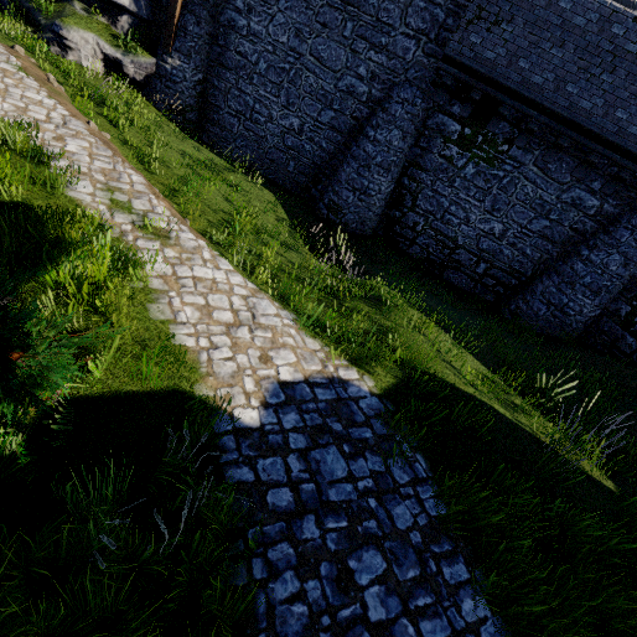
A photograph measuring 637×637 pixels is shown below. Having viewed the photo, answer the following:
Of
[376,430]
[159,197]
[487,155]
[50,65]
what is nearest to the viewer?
[376,430]

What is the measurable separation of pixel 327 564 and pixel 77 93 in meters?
13.2

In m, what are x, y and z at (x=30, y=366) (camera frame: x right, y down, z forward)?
(-2.64, 0.43, 3.46)

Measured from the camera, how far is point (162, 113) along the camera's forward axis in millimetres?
14534

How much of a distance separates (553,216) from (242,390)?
13.2 m

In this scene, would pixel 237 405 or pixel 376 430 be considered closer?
pixel 237 405

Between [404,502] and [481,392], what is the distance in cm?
307

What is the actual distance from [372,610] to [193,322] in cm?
393

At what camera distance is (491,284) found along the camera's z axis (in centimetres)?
1573

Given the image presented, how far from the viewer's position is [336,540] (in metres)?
4.40

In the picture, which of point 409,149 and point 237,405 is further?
point 409,149

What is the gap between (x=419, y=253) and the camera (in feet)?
52.5

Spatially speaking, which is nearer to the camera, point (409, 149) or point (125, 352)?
point (125, 352)

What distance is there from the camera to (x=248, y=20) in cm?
1341

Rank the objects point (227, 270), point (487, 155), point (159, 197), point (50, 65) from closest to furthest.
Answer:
point (227, 270) → point (159, 197) → point (50, 65) → point (487, 155)

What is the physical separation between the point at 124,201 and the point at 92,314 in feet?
9.71

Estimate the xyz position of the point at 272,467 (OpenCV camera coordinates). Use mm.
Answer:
(-549, 1699, 4616)

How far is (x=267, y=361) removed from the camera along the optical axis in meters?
5.72

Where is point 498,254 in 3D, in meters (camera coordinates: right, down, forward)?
(6.58, -2.39, 15.06)

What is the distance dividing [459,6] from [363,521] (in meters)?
14.0

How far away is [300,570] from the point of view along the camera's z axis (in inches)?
159

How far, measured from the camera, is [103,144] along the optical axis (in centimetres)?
795

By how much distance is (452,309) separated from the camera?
1328cm
